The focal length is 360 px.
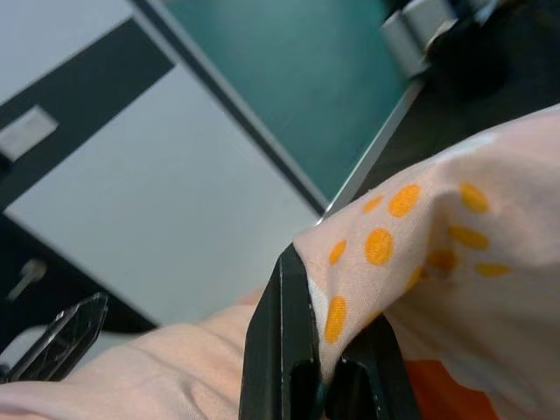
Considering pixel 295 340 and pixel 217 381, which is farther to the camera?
pixel 217 381

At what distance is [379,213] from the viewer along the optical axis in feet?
0.240

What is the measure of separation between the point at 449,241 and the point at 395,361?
0.026 m

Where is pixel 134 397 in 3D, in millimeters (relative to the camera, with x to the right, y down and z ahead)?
(-41, 55, 99)

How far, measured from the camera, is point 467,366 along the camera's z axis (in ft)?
0.315

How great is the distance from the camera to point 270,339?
0.221 feet

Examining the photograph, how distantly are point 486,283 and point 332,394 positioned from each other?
0.134 ft

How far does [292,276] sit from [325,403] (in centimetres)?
2.5

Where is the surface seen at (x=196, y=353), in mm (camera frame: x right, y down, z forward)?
(-27, 49, 114)

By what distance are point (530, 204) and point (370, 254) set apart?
30mm

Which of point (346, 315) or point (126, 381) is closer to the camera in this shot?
point (346, 315)

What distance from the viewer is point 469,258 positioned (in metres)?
0.074

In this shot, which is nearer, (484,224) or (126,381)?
(484,224)

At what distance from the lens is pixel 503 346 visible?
0.286 feet

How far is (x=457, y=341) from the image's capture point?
94mm

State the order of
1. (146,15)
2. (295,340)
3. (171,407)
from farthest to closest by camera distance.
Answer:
1. (146,15)
2. (171,407)
3. (295,340)

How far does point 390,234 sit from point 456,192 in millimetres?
15

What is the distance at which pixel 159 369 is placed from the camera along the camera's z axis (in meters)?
0.108

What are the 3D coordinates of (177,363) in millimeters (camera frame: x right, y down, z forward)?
(-32, 50, 111)

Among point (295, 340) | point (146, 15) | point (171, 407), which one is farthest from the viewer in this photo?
point (146, 15)

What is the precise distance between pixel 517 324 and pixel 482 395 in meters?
0.029

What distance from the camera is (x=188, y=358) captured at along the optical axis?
4.45 inches

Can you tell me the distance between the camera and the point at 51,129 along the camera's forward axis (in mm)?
1008
